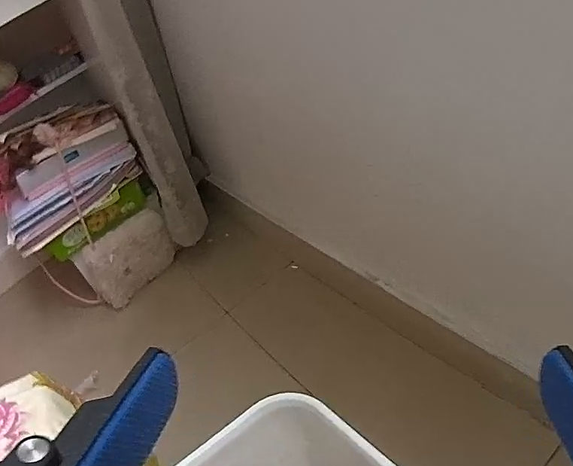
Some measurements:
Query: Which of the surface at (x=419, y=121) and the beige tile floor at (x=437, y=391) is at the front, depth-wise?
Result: surface at (x=419, y=121)
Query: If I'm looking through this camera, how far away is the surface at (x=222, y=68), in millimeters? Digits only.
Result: 715
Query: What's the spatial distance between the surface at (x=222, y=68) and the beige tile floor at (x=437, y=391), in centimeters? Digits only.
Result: 59.1
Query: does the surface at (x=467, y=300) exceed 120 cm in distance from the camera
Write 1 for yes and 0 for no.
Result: 0
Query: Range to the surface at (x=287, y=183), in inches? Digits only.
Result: 29.5
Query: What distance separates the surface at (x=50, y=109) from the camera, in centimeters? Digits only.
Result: 102.2
